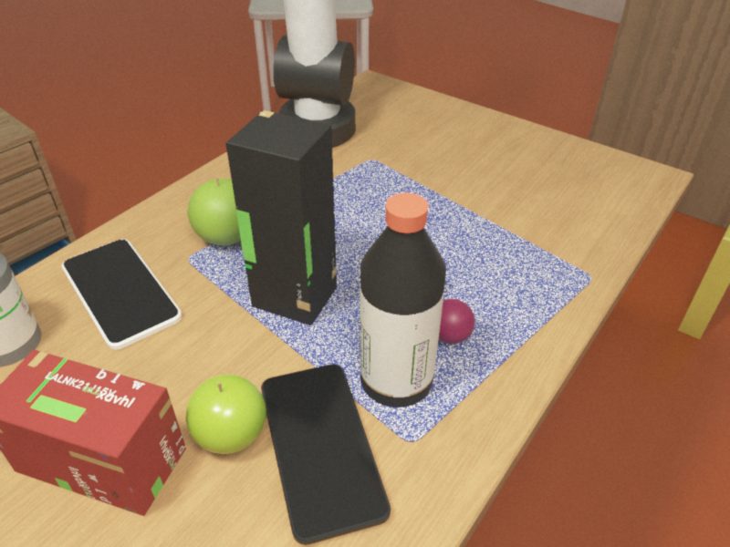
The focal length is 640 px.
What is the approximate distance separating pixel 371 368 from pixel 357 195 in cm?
31.2

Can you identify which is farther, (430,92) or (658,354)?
(658,354)

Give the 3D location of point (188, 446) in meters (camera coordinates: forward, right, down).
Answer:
(0.528, -0.146, 0.143)

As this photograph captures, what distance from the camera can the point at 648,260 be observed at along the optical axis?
1959 mm

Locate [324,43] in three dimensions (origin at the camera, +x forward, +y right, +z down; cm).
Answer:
(79.3, -5.0, -28.5)

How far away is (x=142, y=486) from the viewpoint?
47.0 cm

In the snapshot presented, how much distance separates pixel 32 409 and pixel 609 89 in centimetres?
201.5

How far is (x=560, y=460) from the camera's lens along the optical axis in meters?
1.44

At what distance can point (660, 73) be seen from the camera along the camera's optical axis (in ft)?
6.34

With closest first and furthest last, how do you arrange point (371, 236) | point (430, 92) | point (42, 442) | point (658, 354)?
point (42, 442), point (371, 236), point (430, 92), point (658, 354)

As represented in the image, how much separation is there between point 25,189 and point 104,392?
58.47 inches

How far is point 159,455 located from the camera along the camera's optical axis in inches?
19.04

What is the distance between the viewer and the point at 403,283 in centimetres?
46.3

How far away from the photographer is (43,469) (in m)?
0.48

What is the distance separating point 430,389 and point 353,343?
8.9cm

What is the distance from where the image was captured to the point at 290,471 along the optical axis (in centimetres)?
50.0

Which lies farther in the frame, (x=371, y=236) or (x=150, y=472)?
(x=371, y=236)

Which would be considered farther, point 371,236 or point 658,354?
point 658,354

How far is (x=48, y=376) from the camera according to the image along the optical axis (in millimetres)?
478

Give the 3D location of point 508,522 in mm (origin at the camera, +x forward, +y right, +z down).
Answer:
(1334, 299, 519)

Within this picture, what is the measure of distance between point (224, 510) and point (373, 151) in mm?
531

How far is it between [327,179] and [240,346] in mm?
181

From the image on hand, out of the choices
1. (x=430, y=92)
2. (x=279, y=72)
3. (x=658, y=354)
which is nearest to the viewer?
(x=279, y=72)
